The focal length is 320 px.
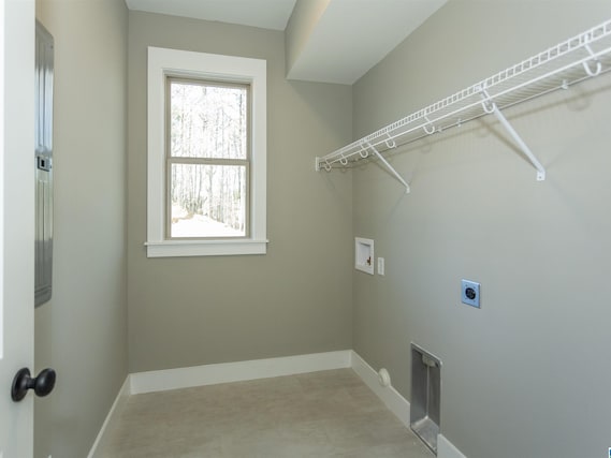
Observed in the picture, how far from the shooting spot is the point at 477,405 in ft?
4.96

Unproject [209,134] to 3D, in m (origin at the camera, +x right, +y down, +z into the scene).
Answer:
(-0.76, -0.74, 2.48)

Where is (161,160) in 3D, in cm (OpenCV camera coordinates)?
(-104, -50, 226)

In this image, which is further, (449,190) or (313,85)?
(313,85)

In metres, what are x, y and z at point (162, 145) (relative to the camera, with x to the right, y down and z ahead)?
(-1.04, -0.61, 2.27)

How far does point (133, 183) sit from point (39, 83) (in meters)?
1.29

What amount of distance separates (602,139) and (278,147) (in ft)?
6.29

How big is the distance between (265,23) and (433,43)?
1310 mm

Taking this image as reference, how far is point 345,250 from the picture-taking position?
8.92 feet

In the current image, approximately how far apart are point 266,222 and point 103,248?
1156 millimetres

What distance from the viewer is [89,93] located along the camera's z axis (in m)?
1.46

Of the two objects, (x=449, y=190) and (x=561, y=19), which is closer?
(x=561, y=19)

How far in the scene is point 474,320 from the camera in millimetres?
1523

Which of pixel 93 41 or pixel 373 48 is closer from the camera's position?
pixel 93 41

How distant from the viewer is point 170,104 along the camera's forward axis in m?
2.39

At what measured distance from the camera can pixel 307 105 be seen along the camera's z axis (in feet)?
8.55

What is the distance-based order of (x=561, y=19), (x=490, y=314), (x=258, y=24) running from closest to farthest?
(x=561, y=19), (x=490, y=314), (x=258, y=24)

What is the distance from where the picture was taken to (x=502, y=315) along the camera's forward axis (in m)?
1.39

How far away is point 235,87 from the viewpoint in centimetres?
253

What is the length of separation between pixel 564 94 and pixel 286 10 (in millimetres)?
1894

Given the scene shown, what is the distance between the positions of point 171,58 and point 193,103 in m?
0.33

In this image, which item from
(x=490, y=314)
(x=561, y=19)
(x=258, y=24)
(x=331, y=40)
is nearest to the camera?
(x=561, y=19)

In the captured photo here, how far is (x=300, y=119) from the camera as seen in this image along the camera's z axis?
2584mm
